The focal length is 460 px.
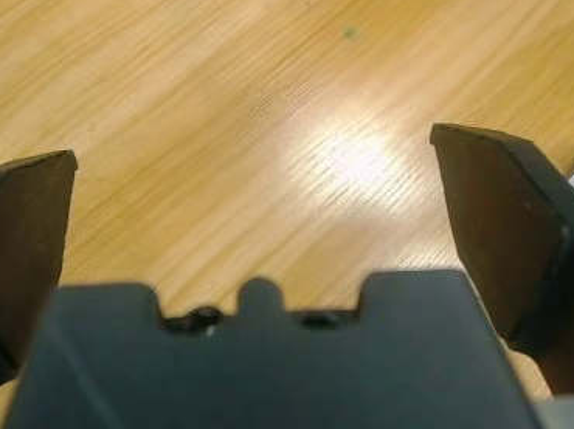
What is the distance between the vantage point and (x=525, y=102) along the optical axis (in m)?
0.32

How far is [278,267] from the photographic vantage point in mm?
277

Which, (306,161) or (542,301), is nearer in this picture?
(542,301)

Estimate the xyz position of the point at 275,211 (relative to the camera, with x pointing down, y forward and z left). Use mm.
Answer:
(-2, 279, 7)

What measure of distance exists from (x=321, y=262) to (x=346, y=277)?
0.02 m

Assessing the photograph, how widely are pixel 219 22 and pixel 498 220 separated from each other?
9.22 inches

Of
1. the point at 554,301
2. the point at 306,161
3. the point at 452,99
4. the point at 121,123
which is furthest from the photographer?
the point at 452,99

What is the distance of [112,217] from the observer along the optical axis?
0.26m

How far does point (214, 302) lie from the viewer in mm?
267

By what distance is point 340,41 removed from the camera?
0.30 meters

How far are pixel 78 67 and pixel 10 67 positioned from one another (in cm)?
3.8

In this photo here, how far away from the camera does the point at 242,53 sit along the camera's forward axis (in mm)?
280

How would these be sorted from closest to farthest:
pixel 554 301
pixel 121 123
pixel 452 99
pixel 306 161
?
pixel 554 301 → pixel 121 123 → pixel 306 161 → pixel 452 99

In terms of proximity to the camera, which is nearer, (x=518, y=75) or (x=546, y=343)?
(x=546, y=343)

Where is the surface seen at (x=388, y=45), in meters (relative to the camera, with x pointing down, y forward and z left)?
(-0.111, 0.304, -0.067)

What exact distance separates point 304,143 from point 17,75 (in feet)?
0.57

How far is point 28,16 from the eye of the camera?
25.2 cm

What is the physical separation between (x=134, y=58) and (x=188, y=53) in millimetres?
33

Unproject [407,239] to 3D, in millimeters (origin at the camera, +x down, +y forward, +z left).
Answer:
(15, 297, -75)

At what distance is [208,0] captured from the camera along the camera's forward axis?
0.912 feet

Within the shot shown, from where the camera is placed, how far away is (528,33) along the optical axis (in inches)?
12.94

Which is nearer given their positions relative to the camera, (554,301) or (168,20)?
(554,301)

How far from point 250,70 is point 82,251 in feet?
0.48
